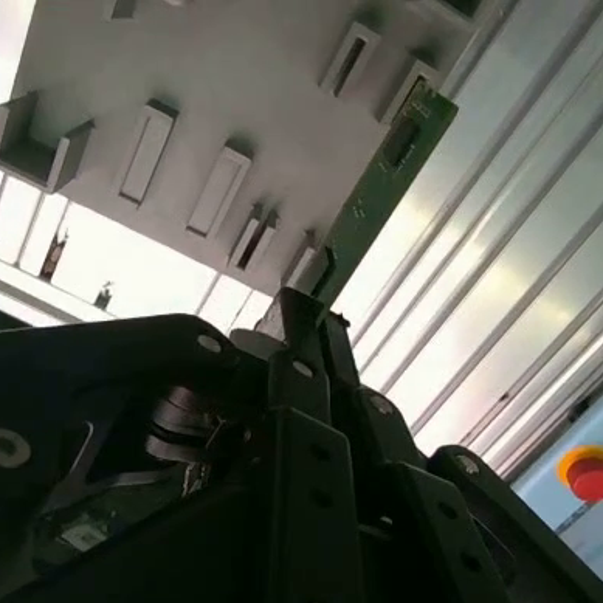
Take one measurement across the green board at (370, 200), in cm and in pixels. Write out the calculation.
Real size ≈ 6.0 cm
Endpoints: (312, 293), (439, 94)
Apparent size = √((439 − 312)² + (293 − 94)²) = 236 px
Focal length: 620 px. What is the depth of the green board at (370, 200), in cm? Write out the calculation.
Distance from the camera = focal length × real size ÷ apparent size = 620 × 6.0 ÷ 236 = 15.8 cm
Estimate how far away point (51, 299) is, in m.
0.409
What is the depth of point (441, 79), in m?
0.314
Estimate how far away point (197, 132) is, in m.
0.342
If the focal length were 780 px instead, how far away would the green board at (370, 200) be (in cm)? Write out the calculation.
Distance from the camera = focal length × real size ÷ apparent size = 780 × 6.0 ÷ 236 = 19.8 cm
